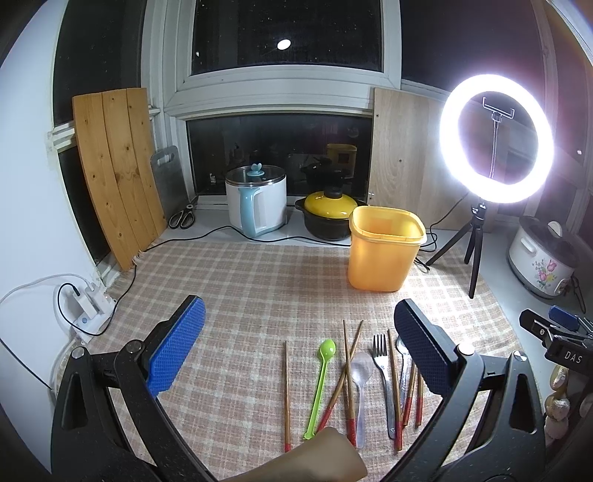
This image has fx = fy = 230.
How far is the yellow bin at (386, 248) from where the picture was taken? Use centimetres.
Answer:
37.4
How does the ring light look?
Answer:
Very bright and overexposed
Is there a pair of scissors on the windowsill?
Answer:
Yes, a pair of scissors lies near the grey board.
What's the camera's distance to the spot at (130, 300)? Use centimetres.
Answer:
38.7
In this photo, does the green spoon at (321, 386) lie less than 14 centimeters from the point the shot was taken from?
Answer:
nope
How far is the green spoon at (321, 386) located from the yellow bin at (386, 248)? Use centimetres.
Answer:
24.7
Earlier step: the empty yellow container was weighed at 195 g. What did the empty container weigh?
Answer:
The empty container weighed 195 g.
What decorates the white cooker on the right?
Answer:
A pink floral design
